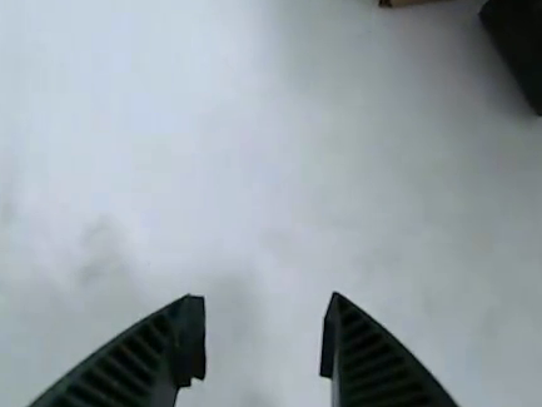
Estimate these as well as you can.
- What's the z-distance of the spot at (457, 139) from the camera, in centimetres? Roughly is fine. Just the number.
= 17
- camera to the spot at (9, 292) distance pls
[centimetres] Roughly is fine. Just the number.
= 16
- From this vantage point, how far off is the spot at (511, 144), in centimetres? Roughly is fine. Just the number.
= 16
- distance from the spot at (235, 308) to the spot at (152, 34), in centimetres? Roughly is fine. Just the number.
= 9
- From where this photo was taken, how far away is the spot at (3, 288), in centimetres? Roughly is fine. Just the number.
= 16
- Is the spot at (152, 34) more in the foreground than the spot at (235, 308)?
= no
